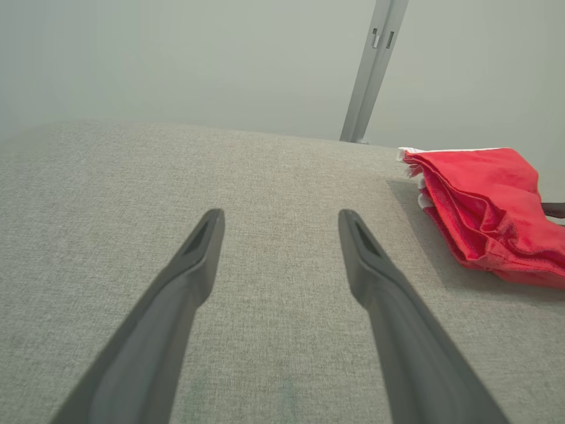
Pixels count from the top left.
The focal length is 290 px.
the surface at 32,389/the garment at 490,199 farther from lens = The garment at 490,199
the surface at 409,143 distance to camera = 0.79 m
the surface at 439,400 camera distance = 0.05 m
depth at the surface at 487,127 = 0.77 m
distance camera to the surface at 329,229 = 0.26 m
direct distance the garment at 490,199–the surface at 487,127 = 0.71 m
closer to camera (the surface at 335,52 vs the surface at 441,249) = The surface at 441,249
